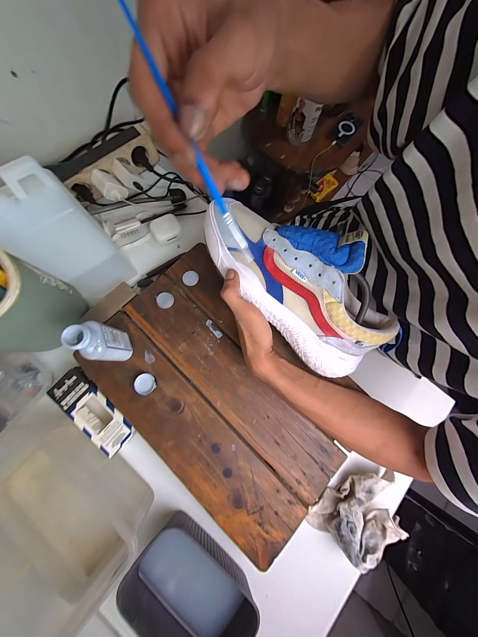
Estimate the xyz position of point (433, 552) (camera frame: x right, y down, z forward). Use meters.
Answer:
(0.737, 0.886, 0.784)

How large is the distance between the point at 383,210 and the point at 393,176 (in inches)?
1.46

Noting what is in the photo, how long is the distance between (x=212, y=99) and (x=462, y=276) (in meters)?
0.261

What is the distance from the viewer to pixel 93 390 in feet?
1.054

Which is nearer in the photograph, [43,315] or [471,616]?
[43,315]

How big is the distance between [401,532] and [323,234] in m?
0.426

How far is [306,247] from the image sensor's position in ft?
0.793

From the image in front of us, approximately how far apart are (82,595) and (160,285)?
426 mm

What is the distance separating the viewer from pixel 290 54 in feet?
0.585

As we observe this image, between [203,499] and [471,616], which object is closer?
[203,499]

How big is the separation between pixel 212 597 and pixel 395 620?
4.246 feet

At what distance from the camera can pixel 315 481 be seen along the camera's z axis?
0.305 meters

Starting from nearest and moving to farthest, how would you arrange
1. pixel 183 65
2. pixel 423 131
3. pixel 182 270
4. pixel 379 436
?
pixel 183 65
pixel 423 131
pixel 379 436
pixel 182 270

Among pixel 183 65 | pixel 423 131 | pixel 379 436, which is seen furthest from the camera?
pixel 379 436

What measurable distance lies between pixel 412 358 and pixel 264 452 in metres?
0.241

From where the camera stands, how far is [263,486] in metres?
0.299

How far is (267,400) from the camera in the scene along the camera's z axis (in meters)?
0.323

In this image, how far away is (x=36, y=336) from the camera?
0.962 ft

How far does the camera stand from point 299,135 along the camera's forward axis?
679 mm

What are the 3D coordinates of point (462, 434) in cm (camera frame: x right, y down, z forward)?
(23.3, 12.1, 21.6)

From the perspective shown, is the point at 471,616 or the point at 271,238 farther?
the point at 471,616

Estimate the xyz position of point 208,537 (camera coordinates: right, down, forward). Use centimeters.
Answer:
(-4.6, 32.3, 30.5)

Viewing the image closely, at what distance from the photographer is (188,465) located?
29.8cm
